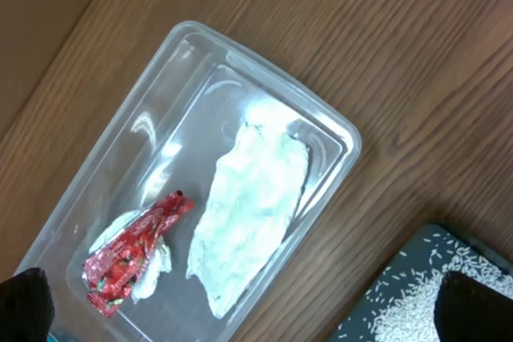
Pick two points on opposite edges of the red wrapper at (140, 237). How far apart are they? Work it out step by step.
Physical size ≈ 13.7 cm
Opposite edges: (89, 300), (179, 191)
Size in the image = √((179 − 89)² + (300 − 191)²) = 141 px
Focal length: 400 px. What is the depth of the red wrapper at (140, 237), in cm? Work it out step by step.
Distance from the camera = focal length × physical size ÷ size in the image = 400 × 13.7 ÷ 141 = 38.9 cm
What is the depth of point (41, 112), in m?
0.495
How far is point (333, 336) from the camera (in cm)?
38.6
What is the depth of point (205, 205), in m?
0.429
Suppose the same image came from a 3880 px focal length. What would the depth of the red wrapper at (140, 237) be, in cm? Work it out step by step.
Distance from the camera = focal length × physical size ÷ size in the image = 3880 × 13.7 ÷ 141 = 377.0 cm
